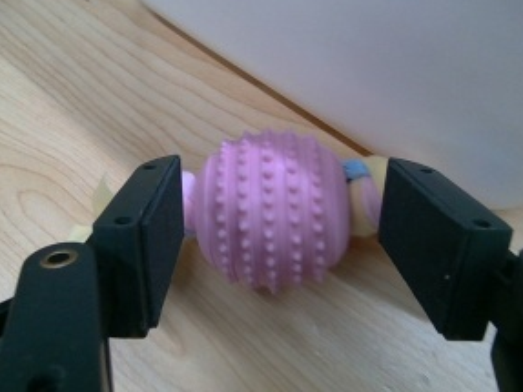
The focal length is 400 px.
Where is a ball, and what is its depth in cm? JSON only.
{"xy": [272, 208], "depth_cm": 12.2}
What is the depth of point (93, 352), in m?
0.050
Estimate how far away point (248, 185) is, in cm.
12.3
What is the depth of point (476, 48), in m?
0.108
